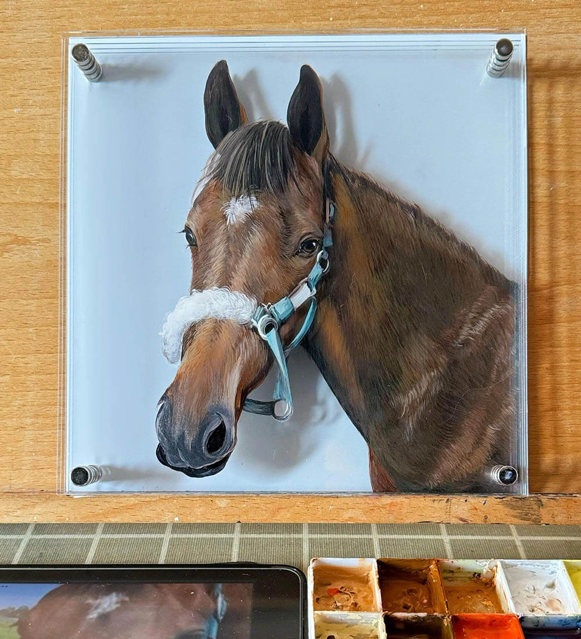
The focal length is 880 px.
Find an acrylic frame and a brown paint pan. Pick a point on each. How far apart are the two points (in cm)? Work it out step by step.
Acrylic frame: pixel (521, 286), depth ≈ 37.3 cm
Brown paint pan: pixel (474, 587), depth ≈ 36.6 cm
Gap in the image plane ≈ 12.7 cm
Depth gap = 37.3 - 36.6 = 0.7 cm
Distance = sqrt(gap in the image plane^2 + depth gap^2) = sqrt(12.7^2 + 0.7^2) = 12.7 cm
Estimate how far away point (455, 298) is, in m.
0.37
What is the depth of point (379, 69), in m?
0.37
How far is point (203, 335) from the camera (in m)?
0.36
